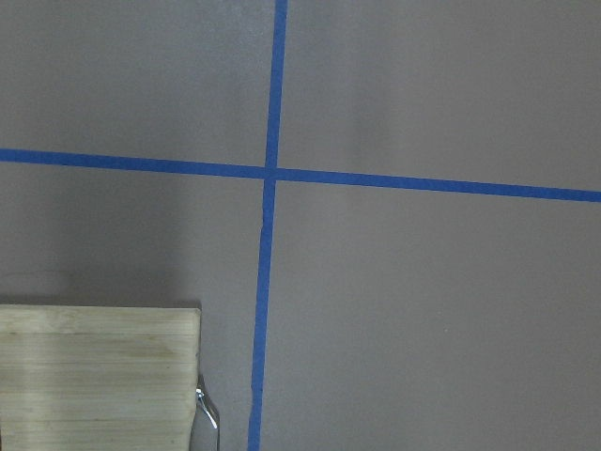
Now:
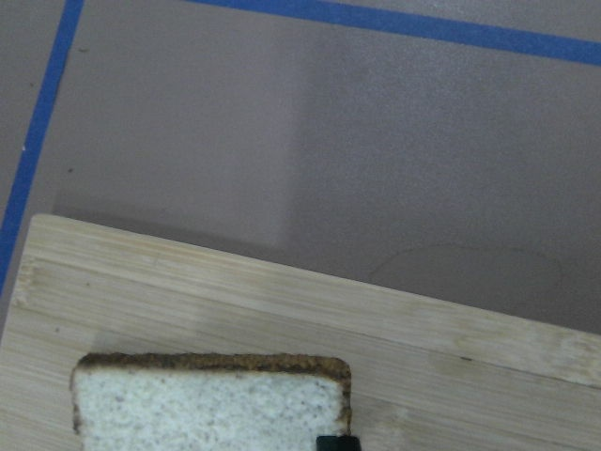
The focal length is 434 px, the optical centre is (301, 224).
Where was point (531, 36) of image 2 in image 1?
[42, 151]
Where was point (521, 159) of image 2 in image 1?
[46, 220]
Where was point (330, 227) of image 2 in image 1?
out of view
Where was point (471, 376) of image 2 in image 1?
[17, 341]
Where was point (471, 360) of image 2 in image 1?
[16, 333]
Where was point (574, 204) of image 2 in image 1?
[76, 241]
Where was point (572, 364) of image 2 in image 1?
[65, 325]
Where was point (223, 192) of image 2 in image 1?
out of view
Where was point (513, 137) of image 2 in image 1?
[40, 209]
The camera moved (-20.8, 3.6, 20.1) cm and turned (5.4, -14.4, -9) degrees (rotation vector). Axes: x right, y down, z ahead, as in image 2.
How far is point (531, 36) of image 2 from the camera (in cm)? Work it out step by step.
In image 1: (42, 151)
Lens distortion: small
Corrected for the turn = (42, 151) rotated by (-5.4, 14.4, 9) degrees = (185, 171)
Shift in x = 185 − 531 = -346 px
Pixels from centre = 185 − 301 = -116 px
Depth = (focal length × move right − pixels from centre × move ahead) / shift = (434 × (-20.8) − (-116) × 20.1) / (-346) = (-9027.2 − (-2331.6)) / (-346) = -6695.6 / (-346) = 19.4 cm
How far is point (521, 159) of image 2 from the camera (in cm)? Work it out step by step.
In image 1: (46, 220)
Lens distortion: small
Corrected for the turn = (46, 220) rotated by (-5.4, 14.4, 9) degrees = (176, 232)
Shift in x = 176 − 521 = -345 px
Pixels from centre = 176 − 301 = -125 px
Depth = (focal length × move right − pixels from centre × move ahead) / shift = (434 × (-20.8) − (-125) × 20.1) / (-345) = (-9027.2 − (-2512.5)) / (-345) = -6514.7 / (-345) = 18.9 cm
